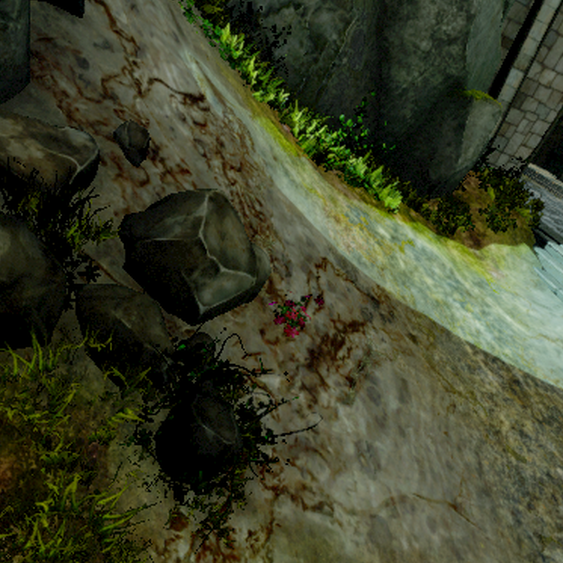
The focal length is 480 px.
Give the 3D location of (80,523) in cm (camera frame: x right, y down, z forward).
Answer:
(-118, 142, 269)

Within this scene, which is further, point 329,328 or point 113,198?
point 329,328

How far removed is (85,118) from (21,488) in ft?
10.1

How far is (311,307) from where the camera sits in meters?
5.20

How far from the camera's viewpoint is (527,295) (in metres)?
9.70

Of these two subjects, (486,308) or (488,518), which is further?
(486,308)

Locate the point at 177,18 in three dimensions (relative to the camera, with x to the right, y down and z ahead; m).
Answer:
(-1.27, -3.14, 6.15)

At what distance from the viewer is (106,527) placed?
266 cm

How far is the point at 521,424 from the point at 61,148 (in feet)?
20.5

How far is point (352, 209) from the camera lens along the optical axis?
303 inches

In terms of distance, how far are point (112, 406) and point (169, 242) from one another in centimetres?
126

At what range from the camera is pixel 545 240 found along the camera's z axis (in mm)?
11462

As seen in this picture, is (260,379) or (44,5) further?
(44,5)

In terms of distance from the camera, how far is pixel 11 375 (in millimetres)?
2862

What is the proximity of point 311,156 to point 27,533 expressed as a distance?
6.27 metres

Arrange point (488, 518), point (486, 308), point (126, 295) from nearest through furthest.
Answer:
point (126, 295) < point (488, 518) < point (486, 308)

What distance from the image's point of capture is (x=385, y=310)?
20.8 feet

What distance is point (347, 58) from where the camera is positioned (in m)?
9.16

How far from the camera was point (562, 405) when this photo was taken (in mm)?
7051

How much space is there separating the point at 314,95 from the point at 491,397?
232 inches

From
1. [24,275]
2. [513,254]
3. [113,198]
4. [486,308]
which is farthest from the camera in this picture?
[513,254]

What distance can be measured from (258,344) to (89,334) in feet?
5.22

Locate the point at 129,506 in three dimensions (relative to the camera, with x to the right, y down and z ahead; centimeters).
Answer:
(-96, 143, 291)
